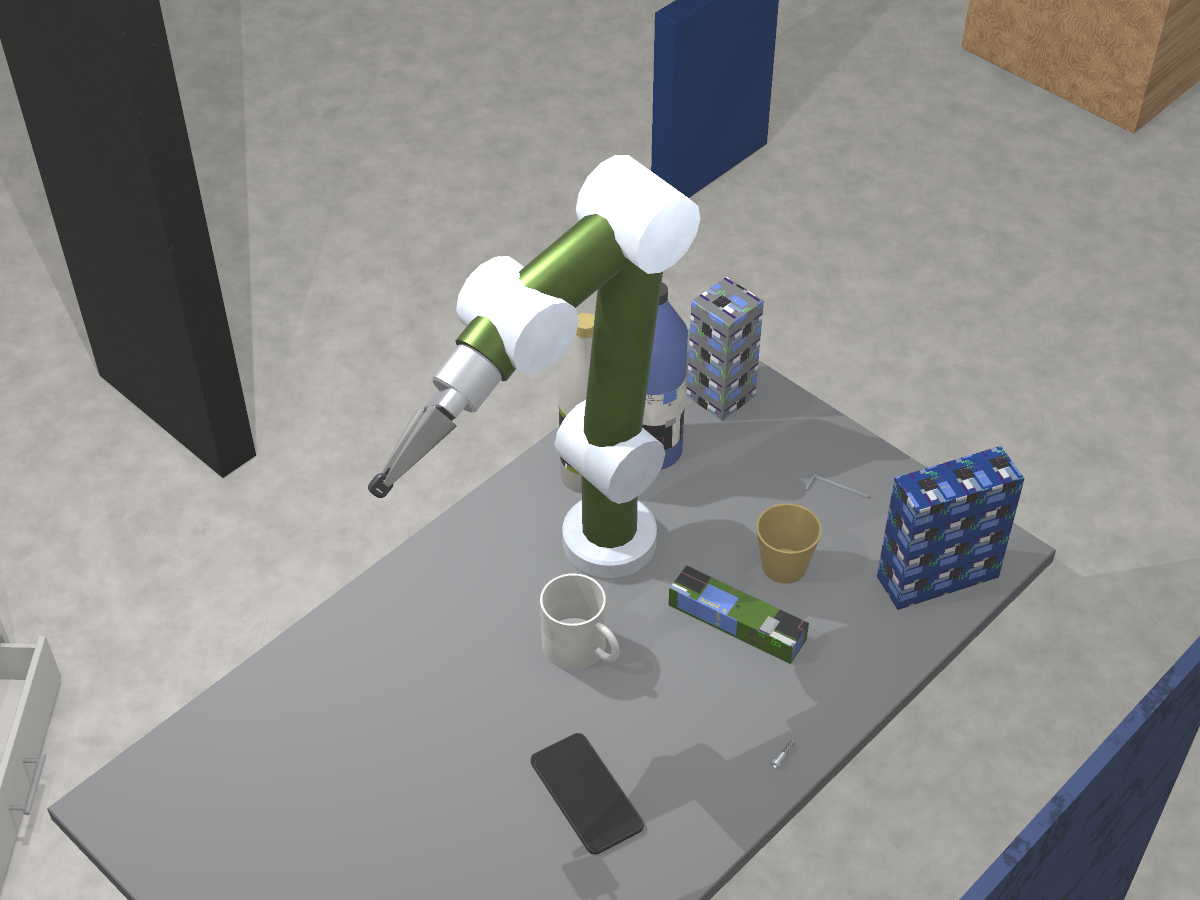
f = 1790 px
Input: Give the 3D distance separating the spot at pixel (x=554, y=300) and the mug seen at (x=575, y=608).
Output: 0.50 meters
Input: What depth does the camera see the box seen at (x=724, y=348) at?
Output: 2.53 meters
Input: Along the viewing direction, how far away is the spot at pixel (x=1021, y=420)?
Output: 3.56 meters
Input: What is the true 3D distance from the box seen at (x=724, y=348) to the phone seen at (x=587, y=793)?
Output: 0.68 meters
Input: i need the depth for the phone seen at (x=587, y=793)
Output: 2.20 meters
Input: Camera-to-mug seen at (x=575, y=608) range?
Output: 2.37 meters
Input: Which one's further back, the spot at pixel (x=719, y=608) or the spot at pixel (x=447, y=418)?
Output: the spot at pixel (x=719, y=608)
